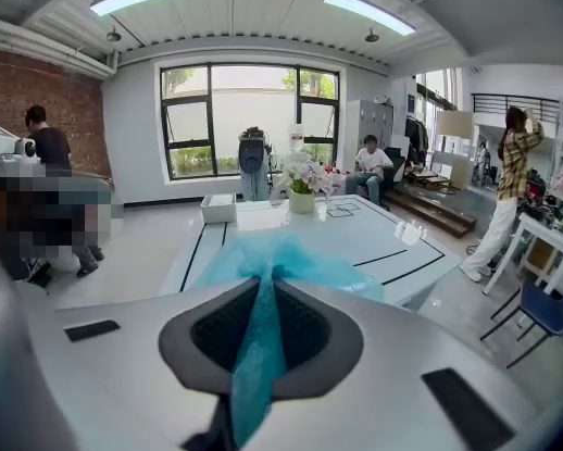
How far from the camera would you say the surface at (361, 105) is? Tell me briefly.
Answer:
231 cm.
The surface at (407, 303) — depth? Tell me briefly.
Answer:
31 cm from the camera.
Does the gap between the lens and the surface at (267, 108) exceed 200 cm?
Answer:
yes
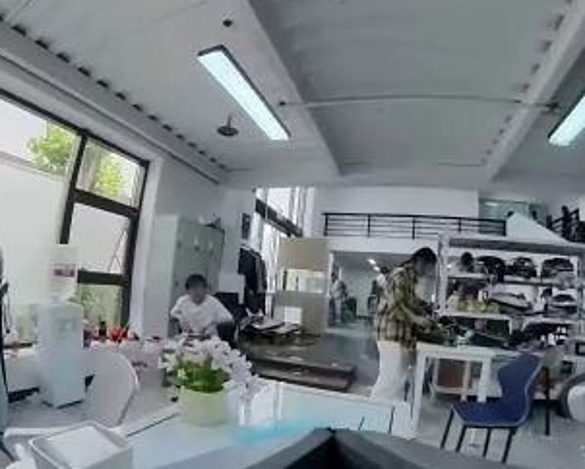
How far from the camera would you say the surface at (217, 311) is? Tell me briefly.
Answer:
277 cm.
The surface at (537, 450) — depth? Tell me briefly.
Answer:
138 cm from the camera.
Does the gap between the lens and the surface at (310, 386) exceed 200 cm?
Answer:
yes
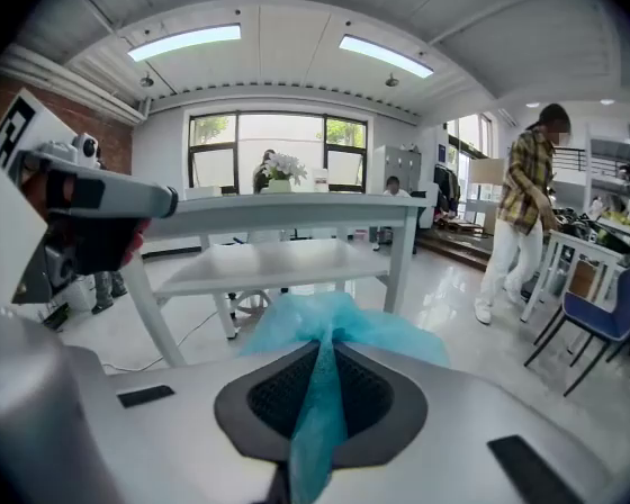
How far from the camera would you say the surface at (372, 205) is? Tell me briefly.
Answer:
34 cm.
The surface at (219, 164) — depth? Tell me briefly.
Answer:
283 cm from the camera.
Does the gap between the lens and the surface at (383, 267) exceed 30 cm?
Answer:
yes
